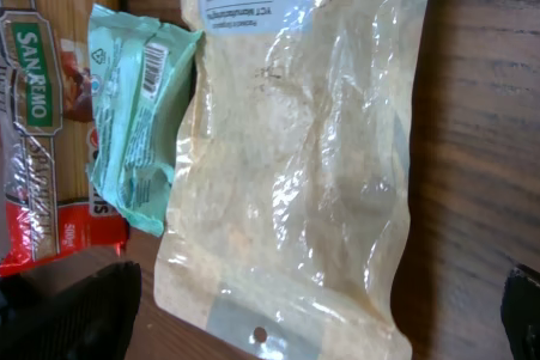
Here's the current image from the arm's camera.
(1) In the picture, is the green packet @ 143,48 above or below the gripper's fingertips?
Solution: The green packet @ 143,48 appears above the gripper's fingertips in the picture.
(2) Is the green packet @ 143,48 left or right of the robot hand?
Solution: That's left.
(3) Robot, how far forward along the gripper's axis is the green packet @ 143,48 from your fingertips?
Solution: Close to 14.3 cm.
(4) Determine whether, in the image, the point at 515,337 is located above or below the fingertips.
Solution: In the image, the point at 515,337 is below the fingertips.
